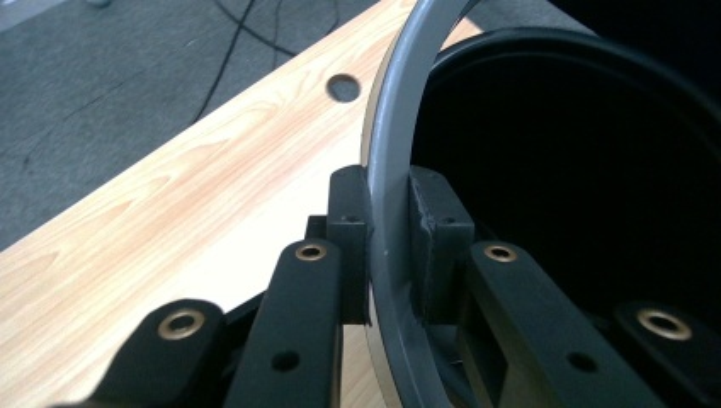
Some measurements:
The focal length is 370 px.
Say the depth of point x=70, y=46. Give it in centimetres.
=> roughly 121.9 centimetres
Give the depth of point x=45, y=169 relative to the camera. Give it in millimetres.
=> roughly 1072 millimetres
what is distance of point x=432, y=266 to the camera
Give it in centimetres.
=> roughly 8.1 centimetres
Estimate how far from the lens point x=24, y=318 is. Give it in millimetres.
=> roughly 385 millimetres
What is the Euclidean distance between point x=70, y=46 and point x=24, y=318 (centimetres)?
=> roughly 121.9 centimetres
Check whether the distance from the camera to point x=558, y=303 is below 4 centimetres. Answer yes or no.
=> no
